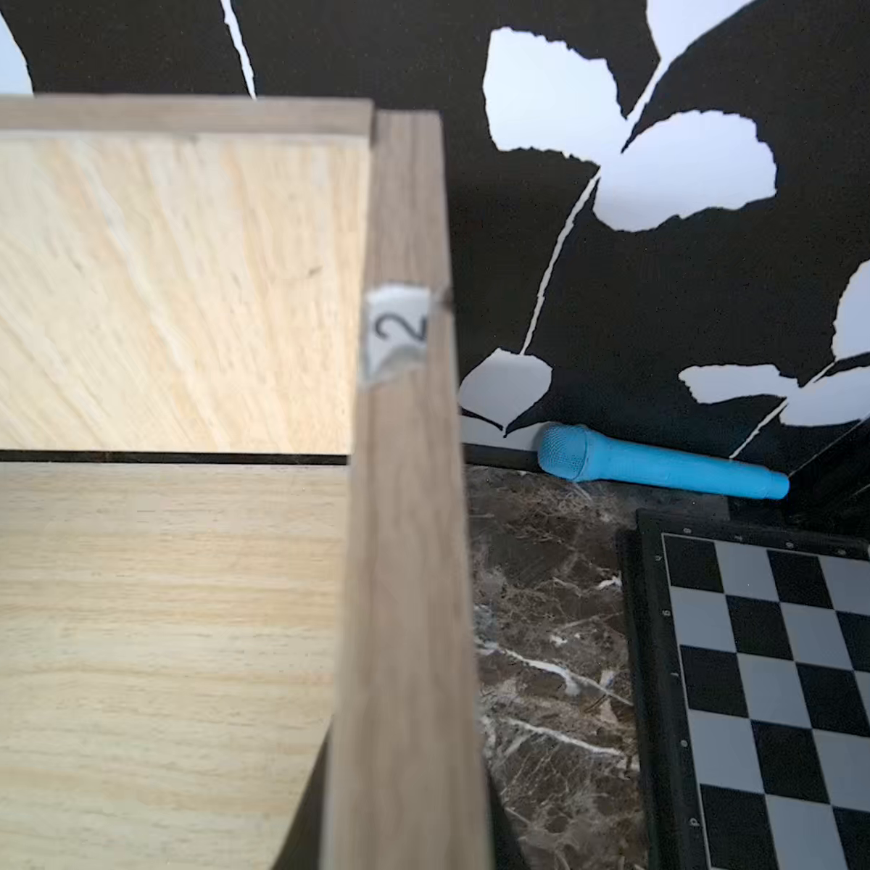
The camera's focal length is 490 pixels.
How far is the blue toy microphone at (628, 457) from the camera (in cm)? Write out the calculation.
Real size: about 23.1 cm
Opposite edges: (538, 449), (779, 472)
Size in the image = sqrt((779 - 538)^2 + (472 - 449)^2) = 242 px
Distance = focal length * real size / size in the image = 490 * 23.1 / 242 = 46.8 cm
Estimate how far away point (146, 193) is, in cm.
8.8
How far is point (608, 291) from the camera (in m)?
0.33
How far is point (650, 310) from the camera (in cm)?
33.4
